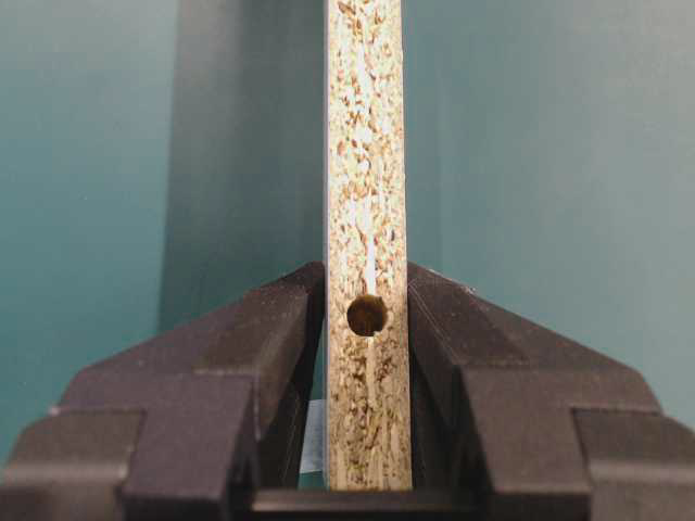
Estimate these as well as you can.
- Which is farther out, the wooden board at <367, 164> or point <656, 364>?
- Point <656, 364>
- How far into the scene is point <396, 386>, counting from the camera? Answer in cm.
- About 13.8cm
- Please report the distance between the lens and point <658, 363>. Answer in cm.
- About 18.3cm
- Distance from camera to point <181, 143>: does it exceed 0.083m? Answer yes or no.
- Yes
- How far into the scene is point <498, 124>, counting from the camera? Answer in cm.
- About 19.4cm
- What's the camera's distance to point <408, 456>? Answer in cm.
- About 14.0cm
